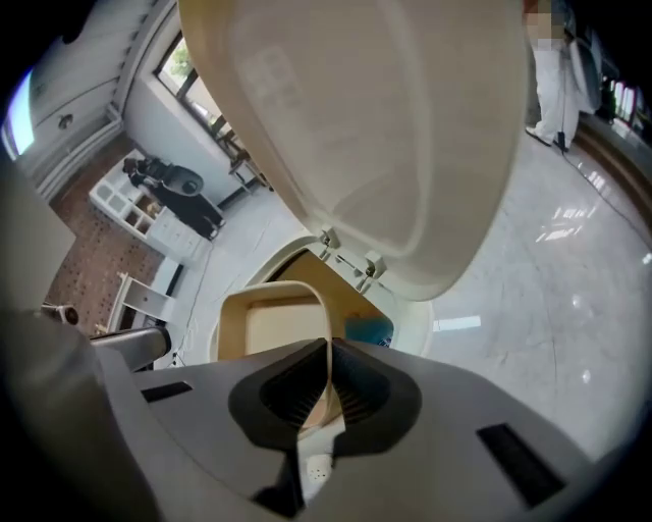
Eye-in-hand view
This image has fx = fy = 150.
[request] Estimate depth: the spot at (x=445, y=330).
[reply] 0.3 m from the camera.
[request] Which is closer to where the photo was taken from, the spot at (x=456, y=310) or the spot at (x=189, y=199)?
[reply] The spot at (x=456, y=310) is nearer.
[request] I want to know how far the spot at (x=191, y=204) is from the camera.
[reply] About 1.4 m.
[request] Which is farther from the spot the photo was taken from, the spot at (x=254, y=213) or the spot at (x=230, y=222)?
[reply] the spot at (x=230, y=222)
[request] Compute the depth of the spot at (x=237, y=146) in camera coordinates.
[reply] Maybe 1.3 m.
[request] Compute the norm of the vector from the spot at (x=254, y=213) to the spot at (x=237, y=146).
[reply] They're about 0.8 m apart.
